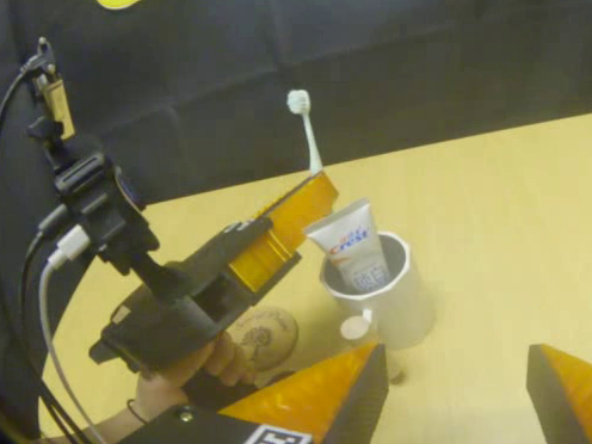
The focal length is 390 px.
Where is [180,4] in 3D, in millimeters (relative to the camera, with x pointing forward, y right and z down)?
(631, -283, -447)

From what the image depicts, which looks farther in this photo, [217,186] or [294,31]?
[217,186]

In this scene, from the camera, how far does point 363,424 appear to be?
11.4cm

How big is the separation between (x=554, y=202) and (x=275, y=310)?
1.138 ft

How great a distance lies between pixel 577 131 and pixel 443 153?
0.699 feet

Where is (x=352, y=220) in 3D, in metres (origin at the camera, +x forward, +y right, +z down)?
(0.243, 0.036, -0.001)

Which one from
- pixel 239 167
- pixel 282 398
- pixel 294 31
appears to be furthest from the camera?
pixel 239 167

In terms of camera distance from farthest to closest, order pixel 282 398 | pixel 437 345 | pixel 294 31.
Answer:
pixel 294 31 > pixel 437 345 > pixel 282 398

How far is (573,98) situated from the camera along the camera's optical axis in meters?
0.50

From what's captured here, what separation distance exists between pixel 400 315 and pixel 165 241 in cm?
47.1

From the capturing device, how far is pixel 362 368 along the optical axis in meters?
0.13

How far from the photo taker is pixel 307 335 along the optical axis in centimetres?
37.8

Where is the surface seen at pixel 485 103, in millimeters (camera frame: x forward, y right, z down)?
(560, 308, -229)

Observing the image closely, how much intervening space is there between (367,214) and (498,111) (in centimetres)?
47.6

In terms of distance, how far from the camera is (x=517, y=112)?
0.55m

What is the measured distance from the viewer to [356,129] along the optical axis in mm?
665

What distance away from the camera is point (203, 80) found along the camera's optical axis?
710 millimetres

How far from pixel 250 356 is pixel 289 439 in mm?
314

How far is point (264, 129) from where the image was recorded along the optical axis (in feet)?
2.39

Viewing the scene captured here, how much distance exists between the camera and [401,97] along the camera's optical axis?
60.2 cm

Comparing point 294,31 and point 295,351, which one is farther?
point 294,31

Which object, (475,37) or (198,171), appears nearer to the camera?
(475,37)

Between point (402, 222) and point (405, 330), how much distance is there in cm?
18.7
